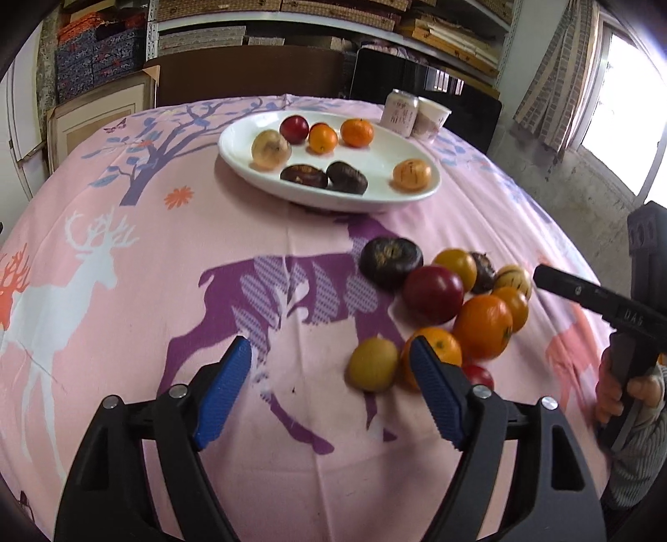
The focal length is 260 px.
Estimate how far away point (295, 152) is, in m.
0.29
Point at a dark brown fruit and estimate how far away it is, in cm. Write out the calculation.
Location: (348, 179)
Edge pixels: (326, 174), (367, 181)
Size in the image = √((367 − 326)² + (181 − 174)²) = 42 px
Actual size ≈ 3.7 cm
Depth = focal length × actual size ÷ size in the image = 260 × 3.7 ÷ 42 = 22.9 cm
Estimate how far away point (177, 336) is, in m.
0.13
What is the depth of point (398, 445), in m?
0.11
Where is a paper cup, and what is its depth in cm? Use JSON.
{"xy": [432, 115], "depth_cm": 39.7}
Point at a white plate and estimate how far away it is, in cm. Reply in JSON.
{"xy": [387, 149], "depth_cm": 33.3}
